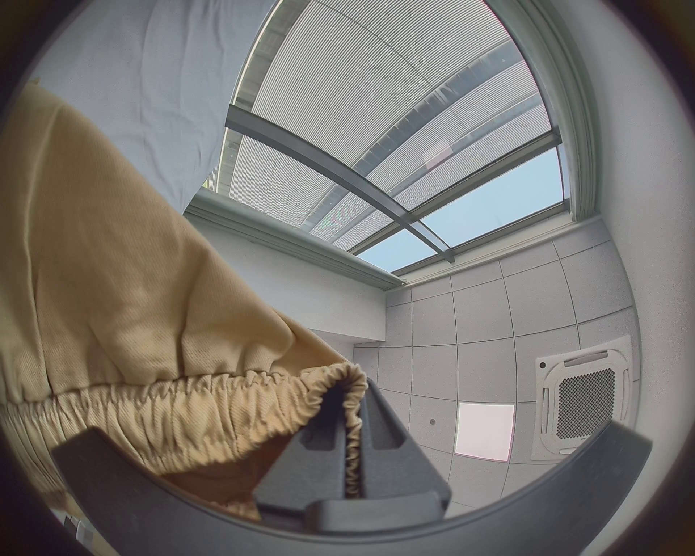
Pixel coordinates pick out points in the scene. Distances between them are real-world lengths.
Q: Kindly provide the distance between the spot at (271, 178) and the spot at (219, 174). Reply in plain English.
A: About 1.5 feet.
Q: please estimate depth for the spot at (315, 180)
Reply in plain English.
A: Estimated at 4.4 feet.
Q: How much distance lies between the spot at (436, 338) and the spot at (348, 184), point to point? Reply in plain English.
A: About 6.4 feet apart.
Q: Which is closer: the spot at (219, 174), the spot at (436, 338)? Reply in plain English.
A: The spot at (219, 174), I think.
